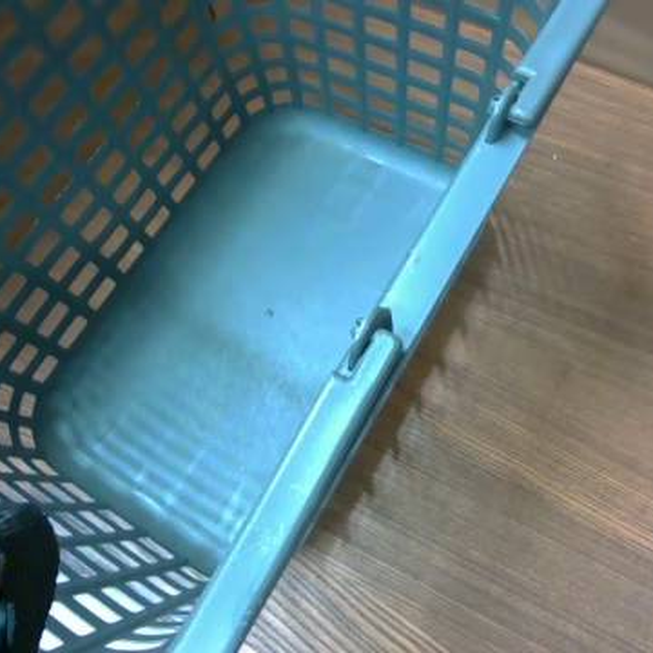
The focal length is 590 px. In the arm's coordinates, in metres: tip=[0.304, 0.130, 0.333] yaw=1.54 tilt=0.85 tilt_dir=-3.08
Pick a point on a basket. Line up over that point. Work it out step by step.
Basket: pixel (138, 200)
Spot straight below the gripper: (412, 561)
Offset right in the picture ≈ -0.200 m
Offset up in the picture ≈ 0.252 m
Picture right, in the arm's axes = (cos(yaw), sin(yaw)) = (cos(1.54), sin(1.54)) = (0.031, 1.000)
Picture up, in the arm's axes = (-sin(yaw), cos(yaw)) = (-1.000, 0.031)
Move = offset right × picture right + offset up × picture up = -0.200 × (0.031, 1.000) + 0.252 × (-1.000, 0.031) = (-0.258, -0.192) m
Goal = tip + move = (0.304, 0.130) + (-0.258, -0.192) = (0.046, -0.062) m
Distance to move = √((-0.258)² + (-0.192)²) = 0.322 m
Already lined up (within 0.02 m)? 0.322 ≥ 0.02, so no
